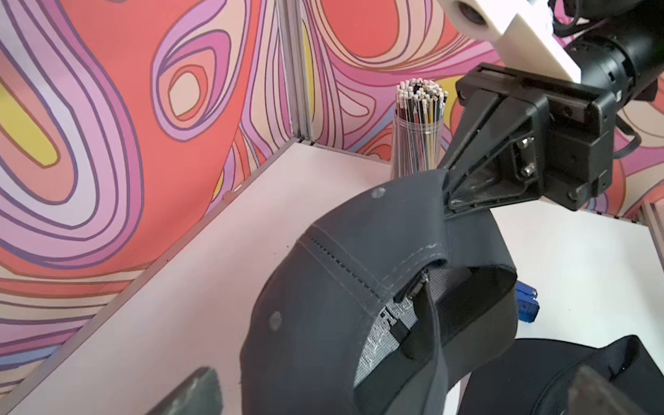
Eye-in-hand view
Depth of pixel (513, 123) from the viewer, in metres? 0.190 m
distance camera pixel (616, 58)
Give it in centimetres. 20.1 cm
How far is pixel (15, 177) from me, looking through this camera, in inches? 16.8 in
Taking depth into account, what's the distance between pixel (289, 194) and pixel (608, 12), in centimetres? 55.1 cm
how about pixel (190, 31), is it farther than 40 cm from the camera yep
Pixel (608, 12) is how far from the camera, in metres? 0.200 m
